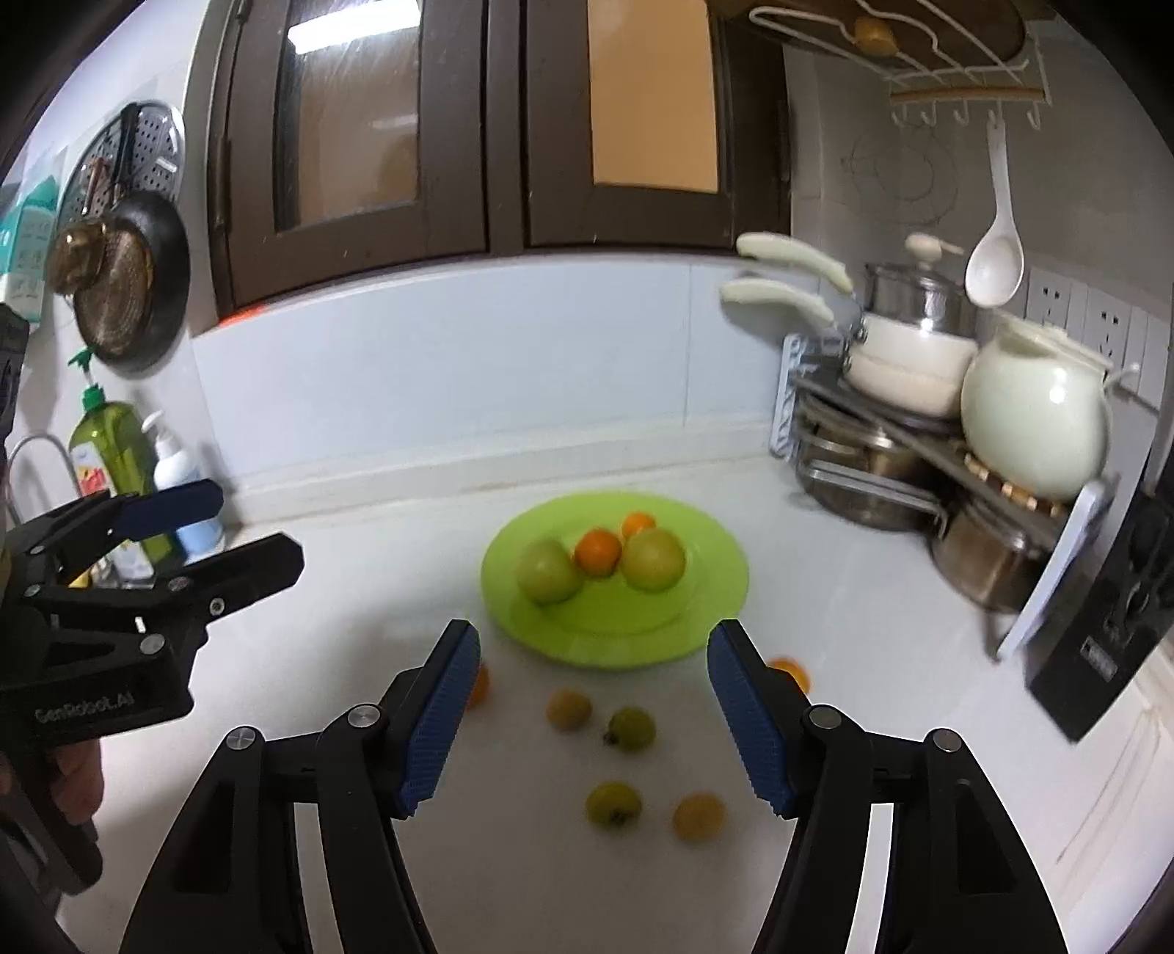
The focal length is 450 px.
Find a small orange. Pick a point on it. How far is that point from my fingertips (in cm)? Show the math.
Where the fingertips would meet: pixel (597, 628), depth ≈ 12.9 cm
Small orange: pixel (596, 555), depth ≈ 35.2 cm
Forward = object depth − fingertip depth = 35.2 − 12.9 = 22.3 cm
Right of the fingertips ≈ 0.1 cm
Down from the fingertips ≈ 0.3 cm
Total distance = √(forward² + right² + down²) = √(22.3² + 0.1² + 0.3²) = 22.3 cm
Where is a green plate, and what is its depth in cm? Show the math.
Pixel: (613, 624)
Opposite edges: (481, 580), (748, 580)
Apparent span = 748 − 481 = 267 px
True span ≈ 21.3 cm
Depth = focal length × true span ÷ apparent span = 450 × 21.3 ÷ 267 = 35.9 cm
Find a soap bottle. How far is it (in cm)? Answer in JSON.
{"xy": [205, 538], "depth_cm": 37.8}
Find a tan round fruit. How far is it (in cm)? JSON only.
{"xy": [698, 820], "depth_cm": 18.2}
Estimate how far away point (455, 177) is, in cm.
39.2
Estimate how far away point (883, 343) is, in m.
0.360
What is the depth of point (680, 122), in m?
0.415
